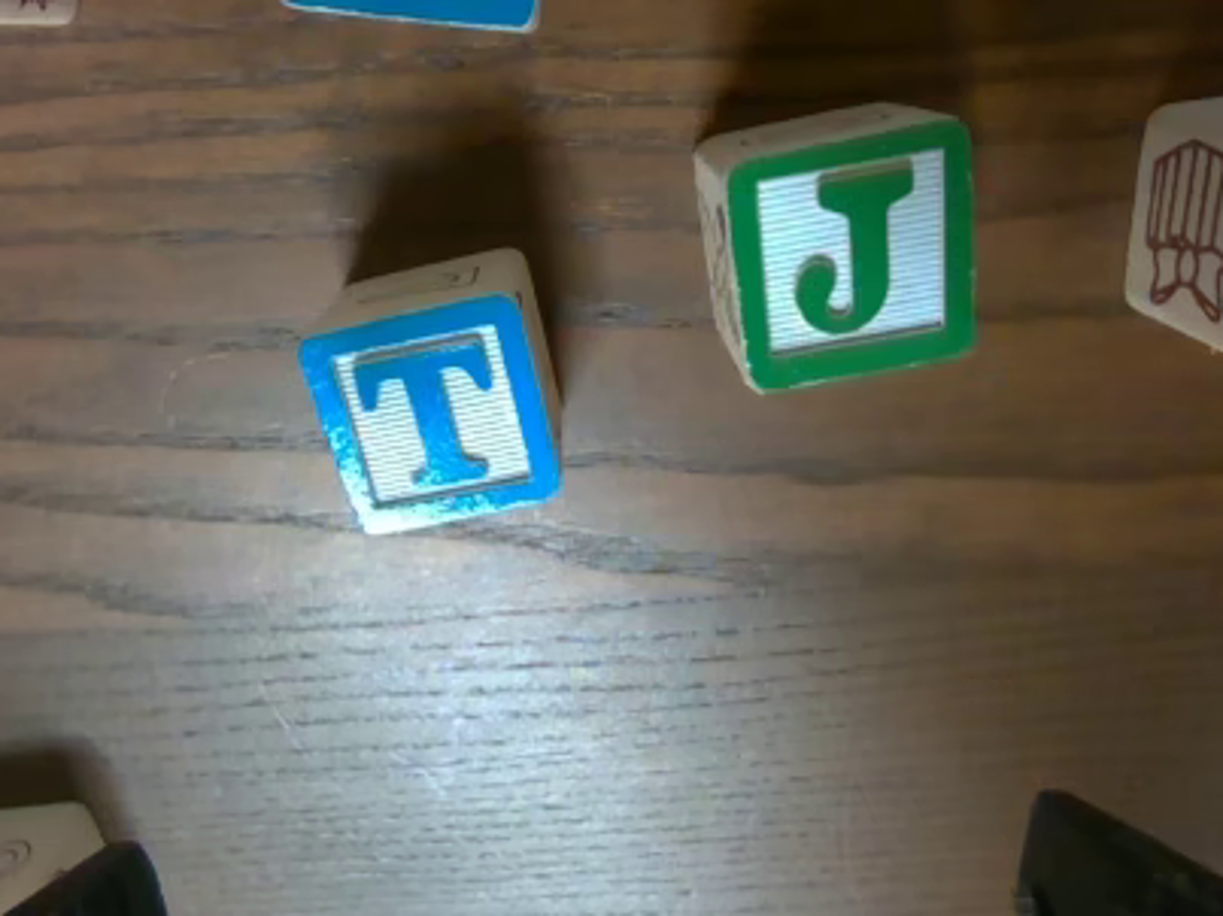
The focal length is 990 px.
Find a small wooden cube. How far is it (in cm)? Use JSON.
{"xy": [426, 353], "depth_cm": 12.9}
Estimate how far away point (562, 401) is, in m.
0.164
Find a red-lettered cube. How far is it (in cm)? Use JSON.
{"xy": [7, 850], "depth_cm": 19.4}
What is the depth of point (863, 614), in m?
0.183
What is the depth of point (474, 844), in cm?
20.9
